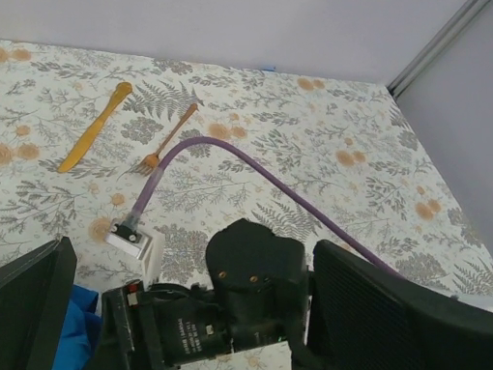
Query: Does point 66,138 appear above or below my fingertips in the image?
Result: In the image, point 66,138 is above the fingertips.
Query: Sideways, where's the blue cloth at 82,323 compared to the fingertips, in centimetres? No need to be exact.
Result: Roughly 12 centimetres left.
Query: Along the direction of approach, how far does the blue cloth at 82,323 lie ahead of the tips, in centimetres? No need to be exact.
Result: The blue cloth at 82,323: 9 centimetres.
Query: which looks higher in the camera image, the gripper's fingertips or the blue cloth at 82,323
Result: The gripper's fingertips are higher in the camera image.
